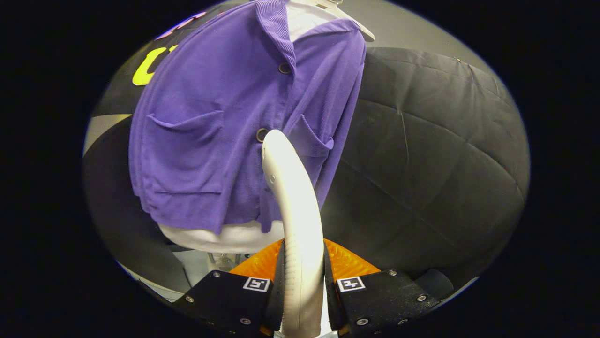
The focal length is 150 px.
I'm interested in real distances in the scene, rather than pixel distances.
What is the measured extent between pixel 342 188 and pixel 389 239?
351 millimetres

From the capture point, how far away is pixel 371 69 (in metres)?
0.582

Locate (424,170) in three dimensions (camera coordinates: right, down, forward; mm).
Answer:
(425, -20, 422)

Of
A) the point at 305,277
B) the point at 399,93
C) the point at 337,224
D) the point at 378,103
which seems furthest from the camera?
the point at 337,224

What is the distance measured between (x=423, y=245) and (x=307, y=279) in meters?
0.556

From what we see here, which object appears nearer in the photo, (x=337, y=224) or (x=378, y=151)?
(x=378, y=151)

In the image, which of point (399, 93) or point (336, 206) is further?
point (336, 206)

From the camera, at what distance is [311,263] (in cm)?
9.3

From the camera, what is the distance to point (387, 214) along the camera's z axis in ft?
1.713

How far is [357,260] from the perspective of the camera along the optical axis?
0.092m

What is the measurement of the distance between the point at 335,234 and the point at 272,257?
27.28 inches

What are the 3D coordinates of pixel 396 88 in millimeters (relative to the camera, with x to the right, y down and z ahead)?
(419, -451, 495)

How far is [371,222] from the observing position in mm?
574

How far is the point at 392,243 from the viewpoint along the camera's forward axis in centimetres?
47.7

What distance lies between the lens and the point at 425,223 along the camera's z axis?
1.271ft

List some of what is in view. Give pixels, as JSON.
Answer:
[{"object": "white form", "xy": [224, 237]}]

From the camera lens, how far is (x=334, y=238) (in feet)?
2.334

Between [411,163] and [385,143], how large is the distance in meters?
0.149
